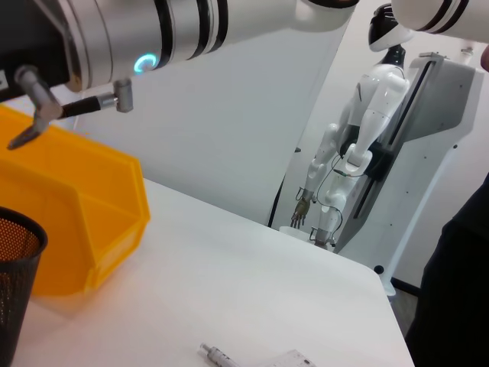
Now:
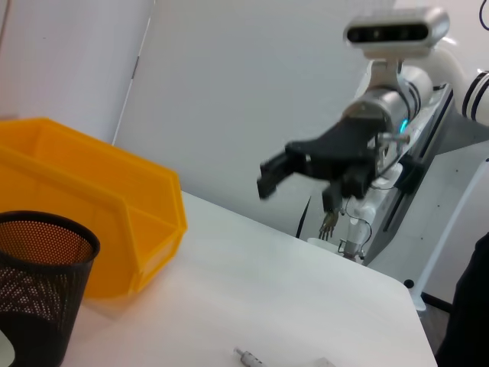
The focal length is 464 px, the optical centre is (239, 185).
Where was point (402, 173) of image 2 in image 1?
[371, 161]
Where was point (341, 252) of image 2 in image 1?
[313, 240]
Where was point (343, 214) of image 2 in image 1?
[314, 202]
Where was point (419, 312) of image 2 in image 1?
[389, 297]
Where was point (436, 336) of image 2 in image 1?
[406, 320]
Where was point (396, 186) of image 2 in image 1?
[366, 173]
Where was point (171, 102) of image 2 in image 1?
[135, 87]
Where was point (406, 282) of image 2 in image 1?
[376, 268]
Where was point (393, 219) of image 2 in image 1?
[363, 206]
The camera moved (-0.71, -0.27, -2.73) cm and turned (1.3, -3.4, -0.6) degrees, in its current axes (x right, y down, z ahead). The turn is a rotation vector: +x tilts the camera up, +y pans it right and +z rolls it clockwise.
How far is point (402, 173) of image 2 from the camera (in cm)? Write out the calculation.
In image 1: (371, 161)
Lens distortion: small
Corrected for the turn = (371, 161) rotated by (-1.3, 3.4, 0.6) degrees = (401, 173)
Shift in x = 401 - 402 = -1 px, too small to triangulate
Depth ≈ 200.4 cm
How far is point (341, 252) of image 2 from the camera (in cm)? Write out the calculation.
In image 1: (313, 240)
Lens distortion: small
Corrected for the turn = (313, 240) rotated by (-1.3, 3.4, 0.6) degrees = (341, 252)
Shift in x = 341 - 341 = 0 px, too small to triangulate
Depth ≈ 201.5 cm
